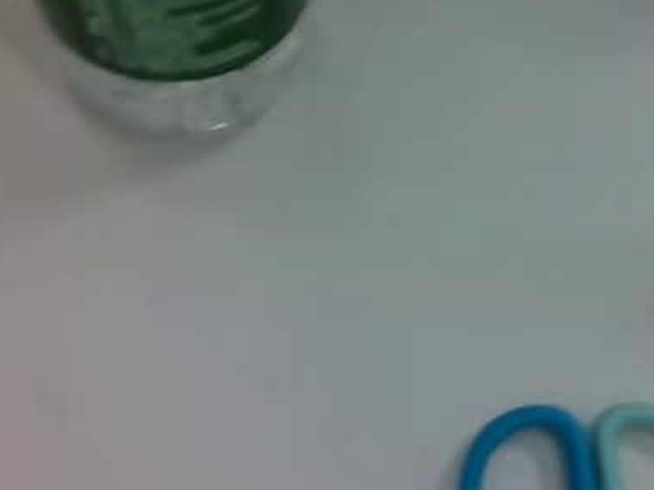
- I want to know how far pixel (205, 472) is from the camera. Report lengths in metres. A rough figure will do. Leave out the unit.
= 0.21
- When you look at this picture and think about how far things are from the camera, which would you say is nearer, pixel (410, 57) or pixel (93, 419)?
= pixel (93, 419)
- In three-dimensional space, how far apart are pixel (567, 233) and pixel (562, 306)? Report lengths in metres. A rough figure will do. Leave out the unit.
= 0.02
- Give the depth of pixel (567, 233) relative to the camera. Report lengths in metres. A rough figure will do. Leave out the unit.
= 0.23
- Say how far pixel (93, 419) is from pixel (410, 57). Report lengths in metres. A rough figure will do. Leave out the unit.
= 0.11
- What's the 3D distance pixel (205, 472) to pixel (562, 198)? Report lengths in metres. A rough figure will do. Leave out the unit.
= 0.10
